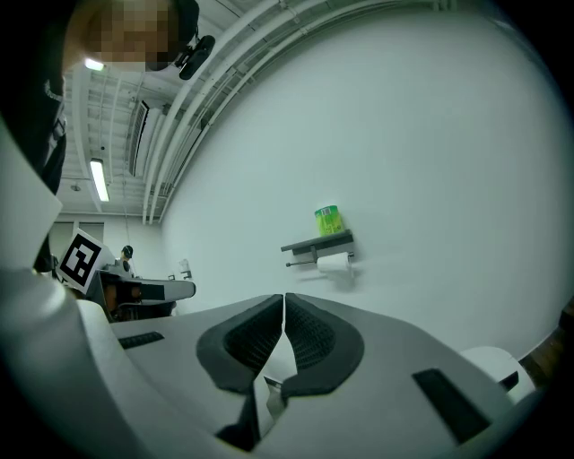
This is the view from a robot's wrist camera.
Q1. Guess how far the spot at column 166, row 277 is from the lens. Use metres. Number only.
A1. 2.559

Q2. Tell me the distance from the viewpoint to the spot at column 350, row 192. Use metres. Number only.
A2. 0.510

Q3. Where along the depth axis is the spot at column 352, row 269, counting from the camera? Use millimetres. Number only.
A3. 502

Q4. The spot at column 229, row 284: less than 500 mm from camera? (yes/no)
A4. No.

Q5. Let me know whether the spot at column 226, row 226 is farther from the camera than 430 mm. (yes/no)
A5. Yes.

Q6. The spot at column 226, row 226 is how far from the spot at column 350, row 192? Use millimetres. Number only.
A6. 874

